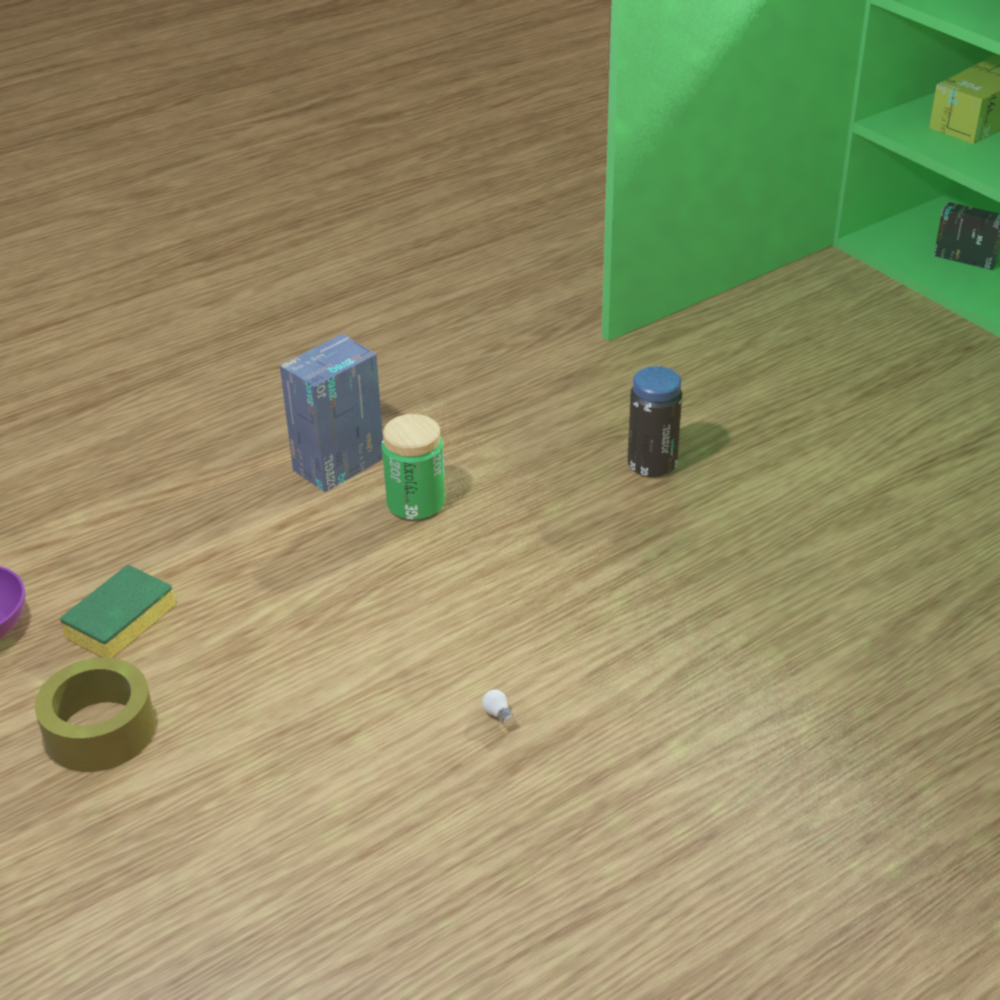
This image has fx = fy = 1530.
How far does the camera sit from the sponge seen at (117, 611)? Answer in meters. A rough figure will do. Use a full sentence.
The range from the camera to the sponge seen at (117, 611) is 1.6 m.
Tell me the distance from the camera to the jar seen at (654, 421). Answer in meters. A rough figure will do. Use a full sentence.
The jar seen at (654, 421) has a depth from the camera of 1.8 m.
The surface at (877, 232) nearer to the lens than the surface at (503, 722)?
no
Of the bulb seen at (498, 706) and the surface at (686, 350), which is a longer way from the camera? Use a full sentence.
Between the bulb seen at (498, 706) and the surface at (686, 350), the one lying at greater depth is the surface at (686, 350).
